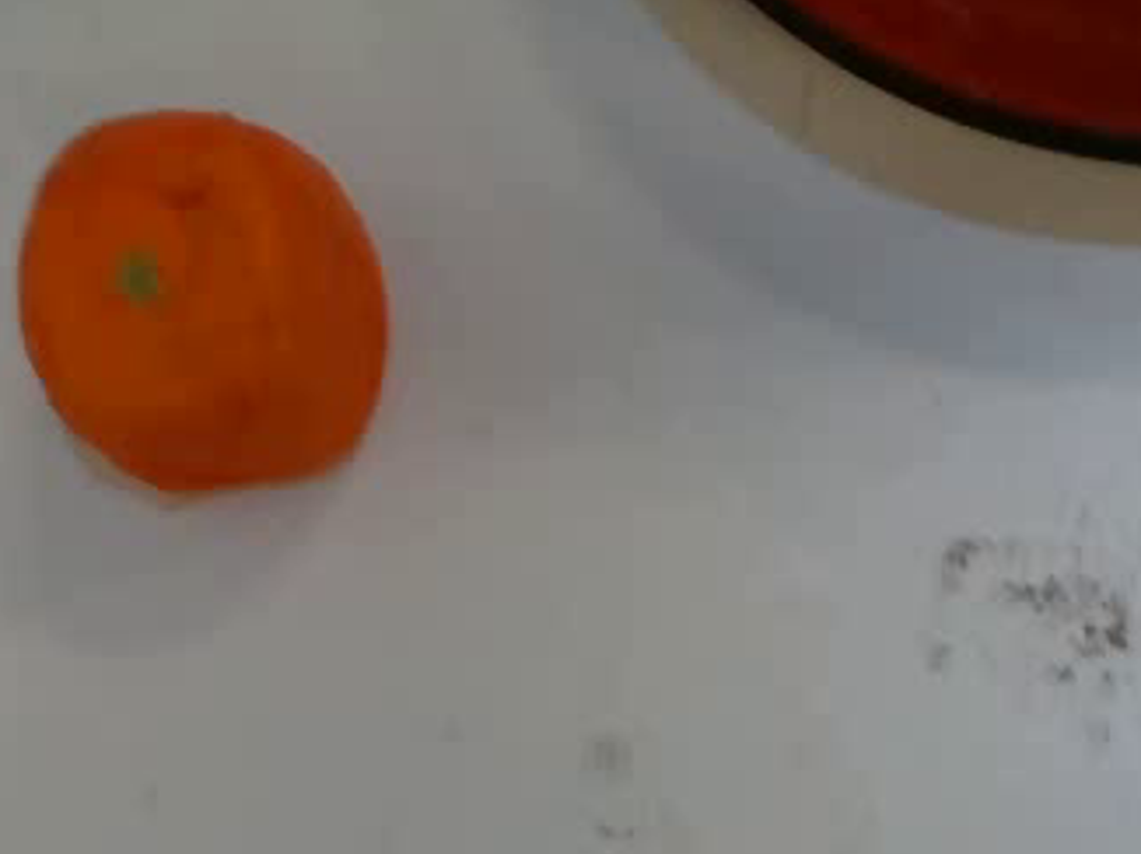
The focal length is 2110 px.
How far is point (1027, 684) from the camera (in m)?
0.371
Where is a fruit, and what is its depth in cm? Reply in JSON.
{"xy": [204, 299], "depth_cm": 34.4}
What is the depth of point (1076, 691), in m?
0.370
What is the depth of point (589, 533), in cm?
38.7
